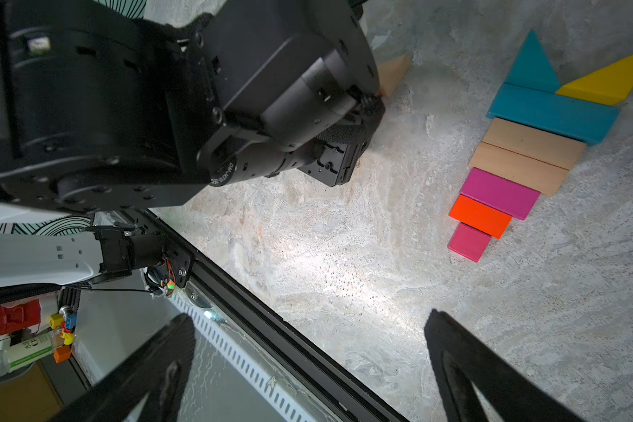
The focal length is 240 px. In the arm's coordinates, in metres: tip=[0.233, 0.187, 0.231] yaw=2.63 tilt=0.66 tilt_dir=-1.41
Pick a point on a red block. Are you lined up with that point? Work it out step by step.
Red block: pixel (470, 241)
Going straight down, the gripper lands at: (386, 259)
Offset right in the image ≈ 0.087 m
Offset up in the image ≈ 0.026 m
Image right, in the arm's axes = (cos(yaw), sin(yaw)) = (cos(2.63), sin(2.63)) = (-0.872, 0.490)
Image up, in the arm's axes = (-sin(yaw), cos(yaw)) = (-0.490, -0.872)
Move = offset right · image right + offset up · image up = 0.087 · (-0.872, 0.490) + 0.026 · (-0.490, -0.872) = (-0.089, 0.020) m
Target = tip + move = (0.233, 0.187) + (-0.089, 0.020) = (0.144, 0.207) m
Distance to move = √((-0.089)² + 0.020²) = 0.091 m
Lined up (within 0.02 m)? 0.091 ≥ 0.02, so no
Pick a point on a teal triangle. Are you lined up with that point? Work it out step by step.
Teal triangle: pixel (531, 74)
Going straight down, the gripper lands at: (386, 259)
Offset right in the image ≈ 0.134 m
Offset up in the image ≈ 0.175 m
Image right, in the arm's axes = (cos(yaw), sin(yaw)) = (cos(2.63), sin(2.63)) = (-0.872, 0.490)
Image up, in the arm's axes = (-sin(yaw), cos(yaw)) = (-0.490, -0.872)
Move = offset right · image right + offset up · image up = 0.134 · (-0.872, 0.490) + 0.175 · (-0.490, -0.872) = (-0.203, -0.087) m
Target = tip + move = (0.233, 0.187) + (-0.203, -0.087) = (0.030, 0.100) m
Distance to move = √((-0.203)² + (-0.087)²) = 0.221 m
Lined up (within 0.02 m)? 0.221 ≥ 0.02, so no
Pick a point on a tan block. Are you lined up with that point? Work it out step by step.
Tan block: pixel (557, 150)
Going straight down, the gripper lands at: (386, 259)
Offset right in the image ≈ 0.156 m
Offset up in the image ≈ 0.108 m
Image right, in the arm's axes = (cos(yaw), sin(yaw)) = (cos(2.63), sin(2.63)) = (-0.872, 0.490)
Image up, in the arm's axes = (-sin(yaw), cos(yaw)) = (-0.490, -0.872)
Move = offset right · image right + offset up · image up = 0.156 · (-0.872, 0.490) + 0.108 · (-0.490, -0.872) = (-0.189, -0.018) m
Target = tip + move = (0.233, 0.187) + (-0.189, -0.018) = (0.044, 0.169) m
Distance to move = √((-0.189)² + (-0.018)²) = 0.190 m
Lined up (within 0.02 m)? 0.190 ≥ 0.02, so no
